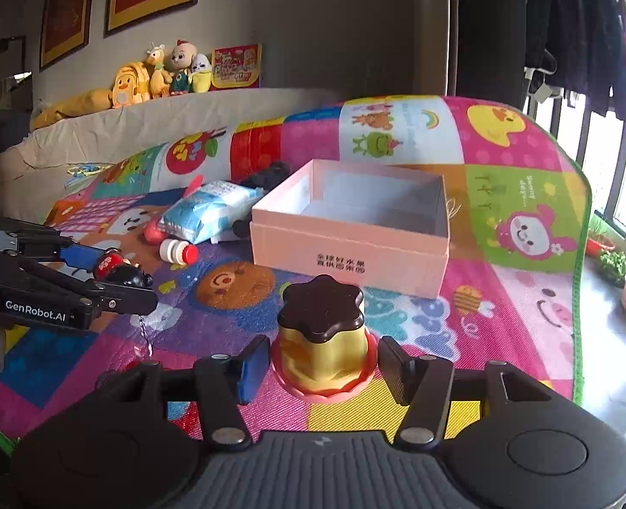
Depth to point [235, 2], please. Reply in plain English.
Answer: From the viewpoint of this photo, point [235, 2] is 1113mm away.
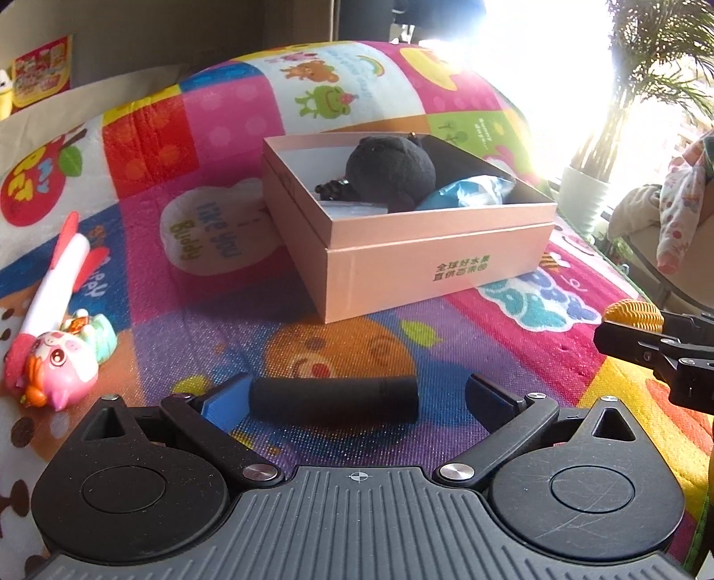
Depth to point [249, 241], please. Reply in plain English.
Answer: From the viewpoint of this photo, point [249, 241] is 271mm away.
